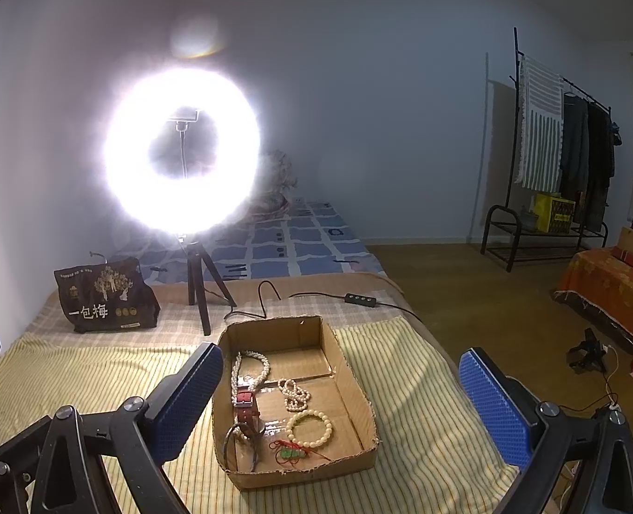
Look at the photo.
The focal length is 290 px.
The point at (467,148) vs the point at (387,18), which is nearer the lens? the point at (387,18)
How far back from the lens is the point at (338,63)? 1.48 m
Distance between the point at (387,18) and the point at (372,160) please 1.05 m
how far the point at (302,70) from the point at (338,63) 0.23 m
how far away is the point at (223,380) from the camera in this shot 0.36 m
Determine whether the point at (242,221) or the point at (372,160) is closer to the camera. the point at (242,221)
